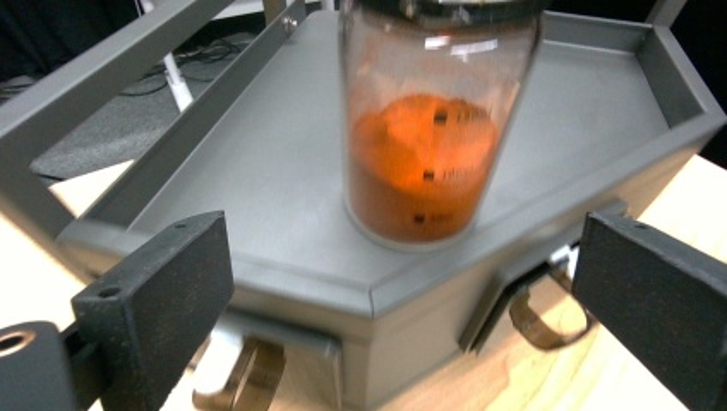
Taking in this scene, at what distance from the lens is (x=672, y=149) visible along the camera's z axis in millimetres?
190

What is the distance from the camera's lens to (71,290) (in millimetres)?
280

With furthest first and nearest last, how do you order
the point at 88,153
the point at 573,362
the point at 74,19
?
the point at 74,19 → the point at 88,153 → the point at 573,362

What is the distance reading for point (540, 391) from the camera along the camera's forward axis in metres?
0.23

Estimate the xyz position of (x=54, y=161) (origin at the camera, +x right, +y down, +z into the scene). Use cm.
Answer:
(-124.2, -17.7, 147.9)

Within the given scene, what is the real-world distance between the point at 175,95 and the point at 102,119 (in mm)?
339

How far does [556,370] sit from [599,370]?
0.03 meters

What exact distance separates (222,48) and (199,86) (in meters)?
0.25

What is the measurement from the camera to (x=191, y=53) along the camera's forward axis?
1984 millimetres

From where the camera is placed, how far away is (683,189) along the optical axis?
363 millimetres

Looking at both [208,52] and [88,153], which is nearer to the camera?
[88,153]

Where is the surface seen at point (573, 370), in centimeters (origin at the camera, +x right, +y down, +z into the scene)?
(13.7, 10.8, 24.1)

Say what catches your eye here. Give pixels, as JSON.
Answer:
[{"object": "grey tray", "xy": [258, 172]}]

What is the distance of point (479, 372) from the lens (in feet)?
0.79

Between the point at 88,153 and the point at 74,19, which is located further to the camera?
the point at 74,19

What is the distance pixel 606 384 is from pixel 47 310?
0.39m

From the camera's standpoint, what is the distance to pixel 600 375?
0.24 metres

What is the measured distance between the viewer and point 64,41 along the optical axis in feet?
5.95
